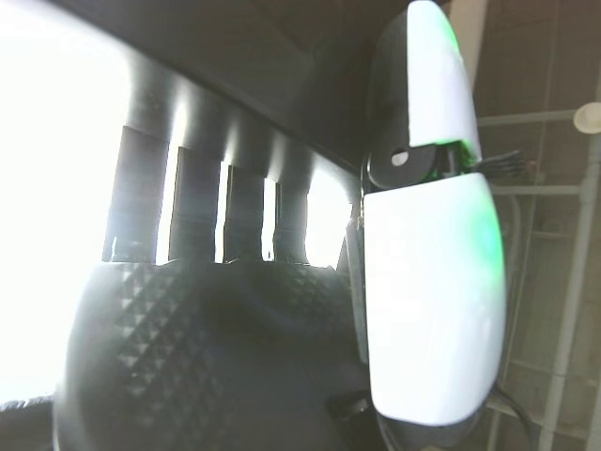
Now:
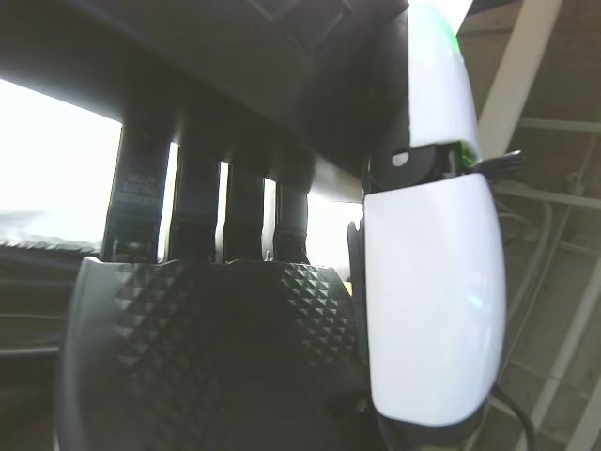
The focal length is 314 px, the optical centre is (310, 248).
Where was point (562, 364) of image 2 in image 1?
[562, 358]
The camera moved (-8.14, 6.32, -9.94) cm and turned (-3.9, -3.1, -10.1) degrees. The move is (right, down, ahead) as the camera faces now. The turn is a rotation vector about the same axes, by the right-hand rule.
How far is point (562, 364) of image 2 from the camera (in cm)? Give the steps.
Same point in image 1: (562, 358)
Lens distortion: too large to triangulate
Depth by eye ≈ 160.5 cm
